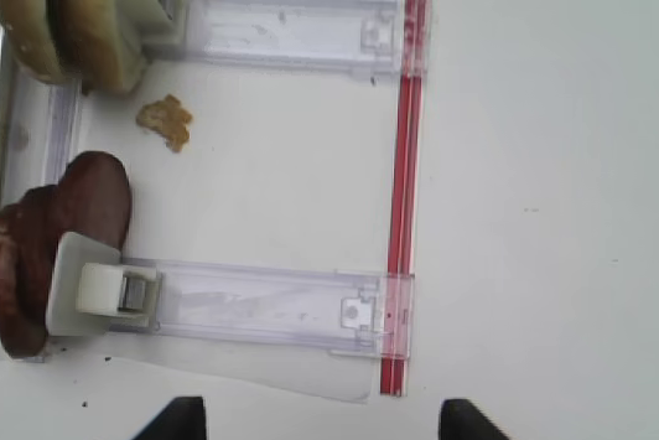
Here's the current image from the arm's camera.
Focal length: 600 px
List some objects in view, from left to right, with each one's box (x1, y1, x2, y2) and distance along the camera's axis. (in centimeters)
- bread bun: [56, 0, 146, 94], 23.1 cm
- brown food crumb: [136, 94, 193, 152], 28.7 cm
- red strip: [380, 0, 427, 397], 28.0 cm

